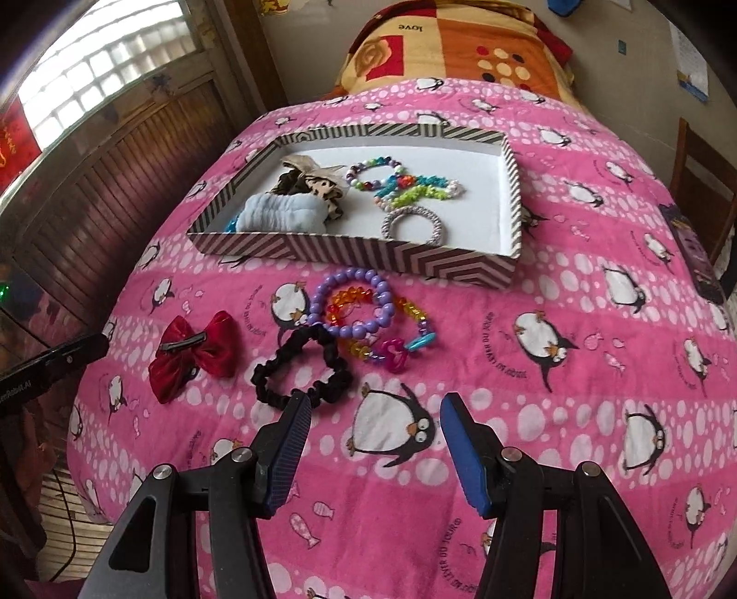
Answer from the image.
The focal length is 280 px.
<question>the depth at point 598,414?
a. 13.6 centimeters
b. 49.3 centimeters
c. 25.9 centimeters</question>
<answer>a.</answer>
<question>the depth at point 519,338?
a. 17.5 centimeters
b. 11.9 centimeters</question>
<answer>a.</answer>
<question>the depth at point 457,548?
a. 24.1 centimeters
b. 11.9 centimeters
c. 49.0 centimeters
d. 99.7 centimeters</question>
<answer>b.</answer>
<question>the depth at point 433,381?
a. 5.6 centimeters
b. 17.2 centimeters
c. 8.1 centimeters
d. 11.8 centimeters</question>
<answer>b.</answer>
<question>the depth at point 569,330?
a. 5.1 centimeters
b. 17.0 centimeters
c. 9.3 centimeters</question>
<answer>b.</answer>
